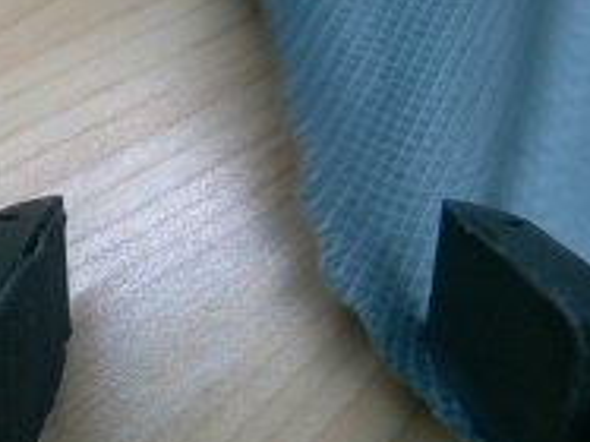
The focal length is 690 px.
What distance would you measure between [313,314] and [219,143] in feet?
0.12

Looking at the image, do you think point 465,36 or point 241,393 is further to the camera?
point 465,36

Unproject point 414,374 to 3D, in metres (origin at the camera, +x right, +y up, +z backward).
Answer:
(0.017, -0.022, -0.102)

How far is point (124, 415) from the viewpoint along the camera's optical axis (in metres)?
0.10

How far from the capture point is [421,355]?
10.1 cm

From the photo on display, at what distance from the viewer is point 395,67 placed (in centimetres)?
12.1

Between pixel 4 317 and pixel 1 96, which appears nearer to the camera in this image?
pixel 4 317

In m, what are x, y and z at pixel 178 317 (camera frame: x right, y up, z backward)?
(-0.019, -0.015, -0.108)

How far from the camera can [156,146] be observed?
0.12 m

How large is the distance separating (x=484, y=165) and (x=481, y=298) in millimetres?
33

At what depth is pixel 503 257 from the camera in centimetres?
8.1

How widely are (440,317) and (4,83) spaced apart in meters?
0.09

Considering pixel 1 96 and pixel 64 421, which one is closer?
pixel 64 421

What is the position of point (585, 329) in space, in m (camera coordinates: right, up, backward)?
(0.027, -0.010, -0.069)

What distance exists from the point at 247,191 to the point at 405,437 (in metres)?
0.05

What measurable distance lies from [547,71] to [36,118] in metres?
0.10

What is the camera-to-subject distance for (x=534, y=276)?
7.7 cm

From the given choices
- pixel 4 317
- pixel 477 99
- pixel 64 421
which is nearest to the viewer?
pixel 4 317

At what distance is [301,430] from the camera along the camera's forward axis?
102mm

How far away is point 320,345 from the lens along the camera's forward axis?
109mm

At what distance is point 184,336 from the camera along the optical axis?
10.6cm

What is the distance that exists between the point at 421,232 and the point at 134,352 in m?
0.05

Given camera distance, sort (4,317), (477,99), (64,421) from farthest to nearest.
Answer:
(477,99) > (64,421) > (4,317)
